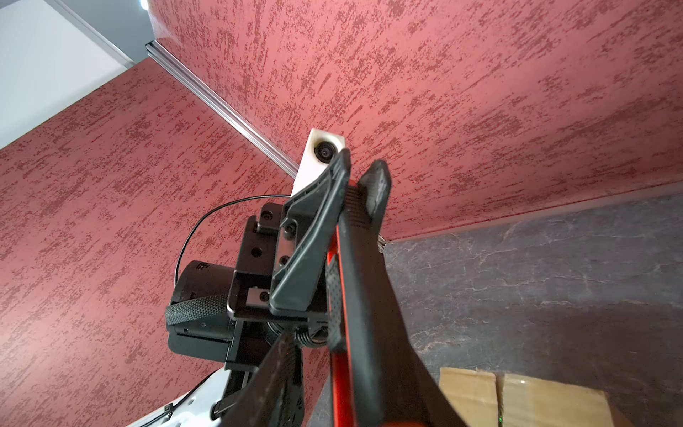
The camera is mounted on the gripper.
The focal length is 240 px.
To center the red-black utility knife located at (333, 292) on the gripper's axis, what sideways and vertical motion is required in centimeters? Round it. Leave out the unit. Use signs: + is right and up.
+0, +2

